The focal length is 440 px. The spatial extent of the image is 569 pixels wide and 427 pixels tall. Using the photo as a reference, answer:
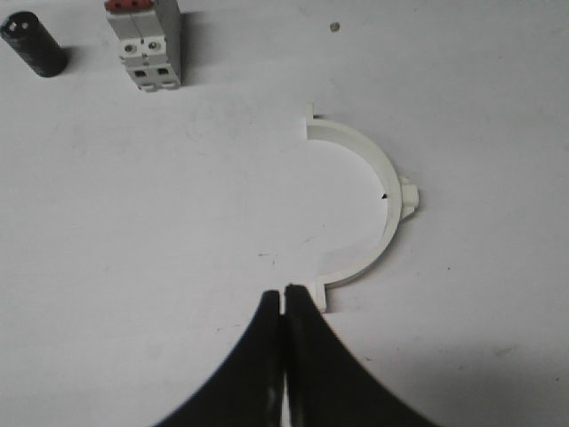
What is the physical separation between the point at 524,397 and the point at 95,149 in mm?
338

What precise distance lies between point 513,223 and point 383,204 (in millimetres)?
87

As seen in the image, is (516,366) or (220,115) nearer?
(516,366)

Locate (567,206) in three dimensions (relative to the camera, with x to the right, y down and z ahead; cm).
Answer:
(19.5, 0.3, 30.2)

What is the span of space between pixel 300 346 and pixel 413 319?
0.710 feet

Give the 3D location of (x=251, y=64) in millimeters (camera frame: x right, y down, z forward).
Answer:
(-25, -115, 364)

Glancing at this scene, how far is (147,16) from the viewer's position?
309mm

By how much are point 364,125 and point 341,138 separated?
0.026 metres

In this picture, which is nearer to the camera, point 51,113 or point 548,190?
point 548,190

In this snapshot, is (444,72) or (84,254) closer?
(84,254)

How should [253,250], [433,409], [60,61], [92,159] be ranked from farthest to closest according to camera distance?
[60,61] > [92,159] > [253,250] > [433,409]

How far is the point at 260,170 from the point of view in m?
0.328

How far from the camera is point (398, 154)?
12.78 inches

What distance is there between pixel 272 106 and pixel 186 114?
0.227ft

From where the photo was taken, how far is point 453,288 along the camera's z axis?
286mm

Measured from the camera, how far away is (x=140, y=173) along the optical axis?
0.333 metres

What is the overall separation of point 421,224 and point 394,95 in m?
0.107

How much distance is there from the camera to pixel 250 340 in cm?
8.7

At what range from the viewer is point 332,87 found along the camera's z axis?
350 millimetres

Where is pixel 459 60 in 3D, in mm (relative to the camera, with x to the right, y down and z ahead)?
(141, -114, 352)

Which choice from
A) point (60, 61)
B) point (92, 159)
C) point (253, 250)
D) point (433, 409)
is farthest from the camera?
point (60, 61)

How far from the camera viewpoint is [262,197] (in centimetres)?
31.9

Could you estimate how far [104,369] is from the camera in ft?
0.926
